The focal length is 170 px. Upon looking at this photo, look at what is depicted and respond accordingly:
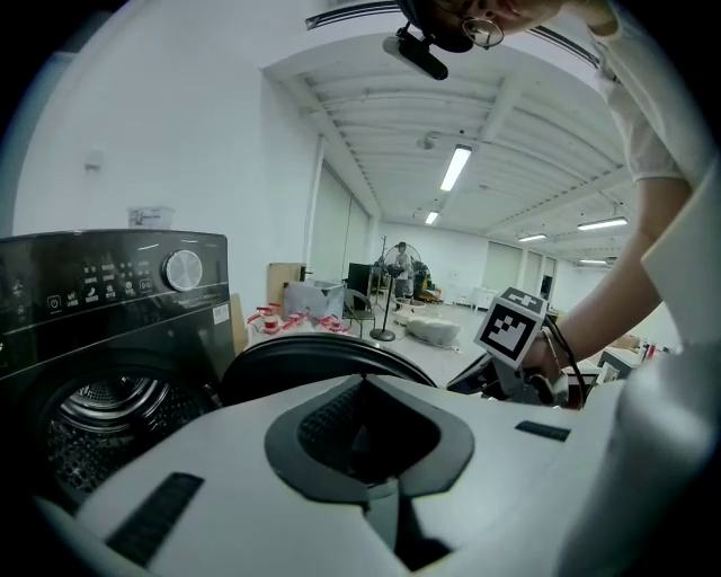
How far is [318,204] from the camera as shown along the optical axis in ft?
7.497

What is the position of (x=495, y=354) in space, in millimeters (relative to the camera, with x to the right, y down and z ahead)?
(169, 78, 173)

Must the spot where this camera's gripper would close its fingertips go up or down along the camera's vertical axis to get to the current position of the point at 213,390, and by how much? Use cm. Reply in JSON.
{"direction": "down", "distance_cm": 15.7}

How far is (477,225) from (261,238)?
530.5 cm

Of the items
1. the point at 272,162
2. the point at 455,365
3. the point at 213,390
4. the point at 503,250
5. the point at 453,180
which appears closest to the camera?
the point at 213,390

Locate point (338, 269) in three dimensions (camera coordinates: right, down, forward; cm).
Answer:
(-42.8, -44.6, 333.6)

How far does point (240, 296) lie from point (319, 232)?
5.262 feet

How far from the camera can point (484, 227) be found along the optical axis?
4.146 m

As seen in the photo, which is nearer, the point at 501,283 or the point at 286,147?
the point at 286,147

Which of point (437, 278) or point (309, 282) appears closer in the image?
point (309, 282)

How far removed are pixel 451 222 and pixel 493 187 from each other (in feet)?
6.784

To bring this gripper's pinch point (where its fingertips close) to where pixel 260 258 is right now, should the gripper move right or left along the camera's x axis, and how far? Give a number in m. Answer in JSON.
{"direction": "left", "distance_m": 0.897}

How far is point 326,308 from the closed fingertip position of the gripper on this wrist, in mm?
1513

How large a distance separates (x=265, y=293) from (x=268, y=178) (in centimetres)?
106.3

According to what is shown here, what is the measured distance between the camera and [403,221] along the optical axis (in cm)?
493.2

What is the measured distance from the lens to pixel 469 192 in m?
2.766

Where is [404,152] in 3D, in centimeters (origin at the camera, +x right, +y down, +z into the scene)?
(69.9, -217.9, 216.7)

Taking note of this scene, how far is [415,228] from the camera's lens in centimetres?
486.5

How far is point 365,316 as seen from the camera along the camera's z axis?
7.294ft

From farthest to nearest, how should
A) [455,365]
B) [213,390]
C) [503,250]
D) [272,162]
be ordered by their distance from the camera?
[503,250] → [455,365] → [272,162] → [213,390]

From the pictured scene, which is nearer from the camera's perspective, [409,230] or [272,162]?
[272,162]

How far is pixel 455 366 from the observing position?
1672 mm

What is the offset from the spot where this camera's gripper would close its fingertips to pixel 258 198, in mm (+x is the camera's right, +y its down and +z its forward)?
(-870, -849, 1104)

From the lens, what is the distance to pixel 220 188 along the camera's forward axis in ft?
2.853

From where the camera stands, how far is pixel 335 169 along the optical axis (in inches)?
98.28

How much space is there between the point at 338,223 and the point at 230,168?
7.324ft

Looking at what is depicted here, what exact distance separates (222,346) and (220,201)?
3.857 feet
